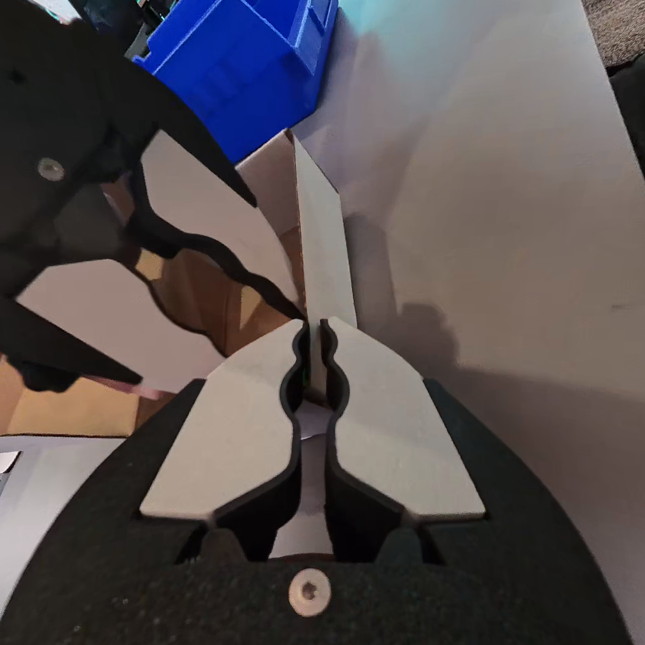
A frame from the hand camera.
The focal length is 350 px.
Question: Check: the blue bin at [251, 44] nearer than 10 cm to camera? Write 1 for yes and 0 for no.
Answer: 0

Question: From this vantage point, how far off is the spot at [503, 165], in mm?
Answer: 183 mm

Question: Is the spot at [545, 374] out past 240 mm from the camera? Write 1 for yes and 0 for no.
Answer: 0

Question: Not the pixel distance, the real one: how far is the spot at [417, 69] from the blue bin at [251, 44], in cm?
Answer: 13 cm

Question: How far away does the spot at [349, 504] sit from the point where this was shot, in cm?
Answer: 7 cm

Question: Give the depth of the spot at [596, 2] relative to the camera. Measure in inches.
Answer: 44 in

